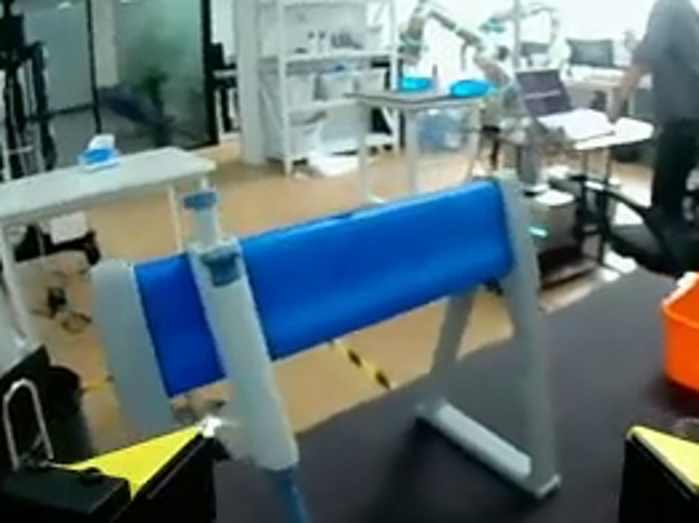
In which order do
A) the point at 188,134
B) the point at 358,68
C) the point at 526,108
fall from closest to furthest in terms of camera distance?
the point at 526,108 → the point at 358,68 → the point at 188,134

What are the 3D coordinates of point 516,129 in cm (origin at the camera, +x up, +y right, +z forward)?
(52.8, 66.3, 215.7)

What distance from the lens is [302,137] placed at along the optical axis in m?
4.736

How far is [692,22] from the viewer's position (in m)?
1.860

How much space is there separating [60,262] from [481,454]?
3214mm

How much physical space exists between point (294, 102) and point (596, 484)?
14.936 ft

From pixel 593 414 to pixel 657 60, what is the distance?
2.011 metres

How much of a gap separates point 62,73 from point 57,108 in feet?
1.142

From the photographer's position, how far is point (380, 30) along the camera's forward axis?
4958 millimetres

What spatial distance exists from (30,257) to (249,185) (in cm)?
193.0

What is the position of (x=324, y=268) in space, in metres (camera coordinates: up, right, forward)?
(-0.004, -0.014, 0.323)

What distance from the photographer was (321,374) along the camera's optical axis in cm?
200.8

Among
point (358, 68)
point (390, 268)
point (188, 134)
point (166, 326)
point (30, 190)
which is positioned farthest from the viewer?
point (188, 134)

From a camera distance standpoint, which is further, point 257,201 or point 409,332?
point 257,201

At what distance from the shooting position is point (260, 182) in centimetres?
443.1

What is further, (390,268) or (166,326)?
(390,268)

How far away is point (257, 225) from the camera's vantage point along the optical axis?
351.8cm

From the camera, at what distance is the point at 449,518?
440 mm

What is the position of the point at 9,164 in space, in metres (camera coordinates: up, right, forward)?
(0.499, -1.887, 2.685)

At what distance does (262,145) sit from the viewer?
4993mm

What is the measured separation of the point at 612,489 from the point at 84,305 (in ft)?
8.716

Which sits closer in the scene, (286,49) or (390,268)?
(390,268)

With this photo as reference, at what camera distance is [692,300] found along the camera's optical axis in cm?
60.8
